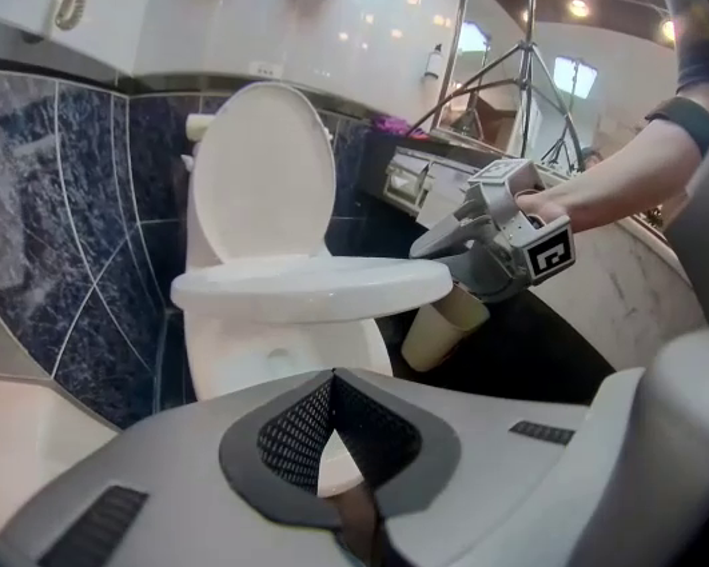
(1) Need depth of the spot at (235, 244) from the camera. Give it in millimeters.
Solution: Somewhere near 436 mm.
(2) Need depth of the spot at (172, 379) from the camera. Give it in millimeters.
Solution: Somewhere near 511 mm.
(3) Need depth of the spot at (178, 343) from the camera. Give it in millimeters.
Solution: Somewhere near 620 mm.
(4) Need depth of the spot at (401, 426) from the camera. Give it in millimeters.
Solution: Somewhere near 67 mm.
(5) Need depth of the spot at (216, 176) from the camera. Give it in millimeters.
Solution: Somewhere near 351 mm.
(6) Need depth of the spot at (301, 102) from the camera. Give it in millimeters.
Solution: Somewhere near 366 mm.
